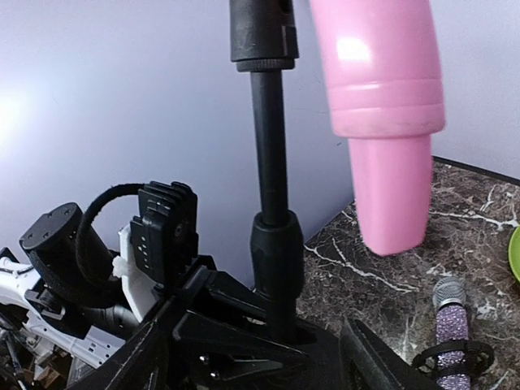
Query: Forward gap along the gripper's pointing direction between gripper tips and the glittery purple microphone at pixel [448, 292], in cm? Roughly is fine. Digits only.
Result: 14
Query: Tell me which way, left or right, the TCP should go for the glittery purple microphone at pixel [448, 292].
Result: right
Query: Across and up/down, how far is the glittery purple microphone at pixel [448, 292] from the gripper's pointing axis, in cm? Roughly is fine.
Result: right: 25 / down: 15
